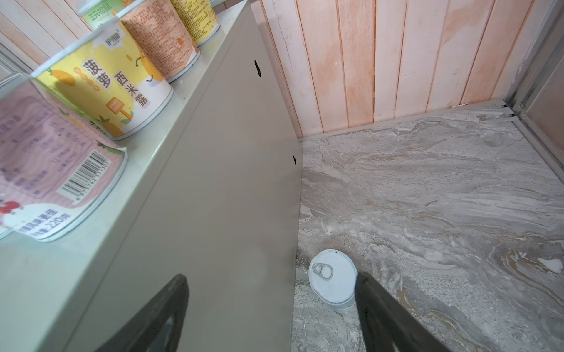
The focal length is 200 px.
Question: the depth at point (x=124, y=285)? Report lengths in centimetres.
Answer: Approximately 10.8 centimetres.

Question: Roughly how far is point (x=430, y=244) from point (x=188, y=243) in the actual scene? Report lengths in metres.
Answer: Approximately 0.389 metres.

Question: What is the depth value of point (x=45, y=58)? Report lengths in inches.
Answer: Approximately 21.9 inches.

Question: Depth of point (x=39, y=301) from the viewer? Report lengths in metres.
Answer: Approximately 0.092 metres.

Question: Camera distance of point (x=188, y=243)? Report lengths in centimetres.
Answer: Approximately 15.2 centimetres.

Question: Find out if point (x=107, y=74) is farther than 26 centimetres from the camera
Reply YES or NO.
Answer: NO.

